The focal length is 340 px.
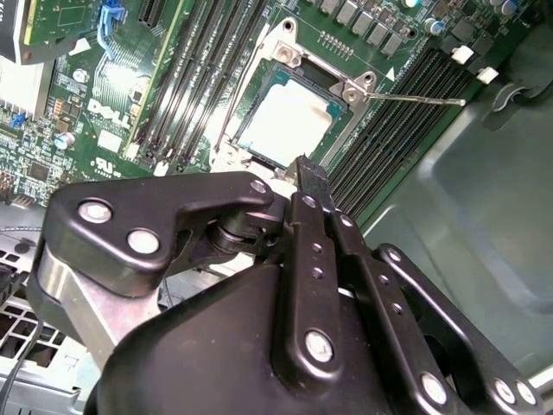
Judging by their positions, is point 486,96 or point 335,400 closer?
point 335,400

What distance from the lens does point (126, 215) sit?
0.244ft

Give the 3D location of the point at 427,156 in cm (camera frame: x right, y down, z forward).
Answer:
(10.2, -3.3, 22.8)

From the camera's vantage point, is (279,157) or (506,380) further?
(279,157)

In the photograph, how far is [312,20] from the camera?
0.185m

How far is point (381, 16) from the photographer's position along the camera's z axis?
0.183 m

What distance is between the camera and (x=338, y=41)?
0.626 feet

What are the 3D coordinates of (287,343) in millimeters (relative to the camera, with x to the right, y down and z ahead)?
(2, 25, 62)

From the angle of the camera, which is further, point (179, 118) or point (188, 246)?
point (179, 118)

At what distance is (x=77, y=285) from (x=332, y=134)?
0.589ft

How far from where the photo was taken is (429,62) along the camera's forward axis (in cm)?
19.6

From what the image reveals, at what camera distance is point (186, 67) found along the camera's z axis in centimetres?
19.3

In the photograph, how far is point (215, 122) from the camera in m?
0.213

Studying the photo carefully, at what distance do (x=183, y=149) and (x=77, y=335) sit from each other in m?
0.156

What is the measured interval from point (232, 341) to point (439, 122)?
20.5cm

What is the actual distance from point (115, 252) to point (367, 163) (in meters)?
0.193

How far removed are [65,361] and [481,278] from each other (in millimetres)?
265

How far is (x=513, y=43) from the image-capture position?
19.3 centimetres

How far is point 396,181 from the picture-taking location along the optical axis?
23.8 cm

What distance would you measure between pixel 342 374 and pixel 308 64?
6.73 inches

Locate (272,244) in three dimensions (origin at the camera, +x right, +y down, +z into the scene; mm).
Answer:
(-1, 13, 118)

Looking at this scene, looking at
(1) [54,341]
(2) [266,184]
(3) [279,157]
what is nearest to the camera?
(2) [266,184]

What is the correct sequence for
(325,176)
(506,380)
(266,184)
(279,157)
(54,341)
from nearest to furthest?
(506,380), (266,184), (325,176), (279,157), (54,341)
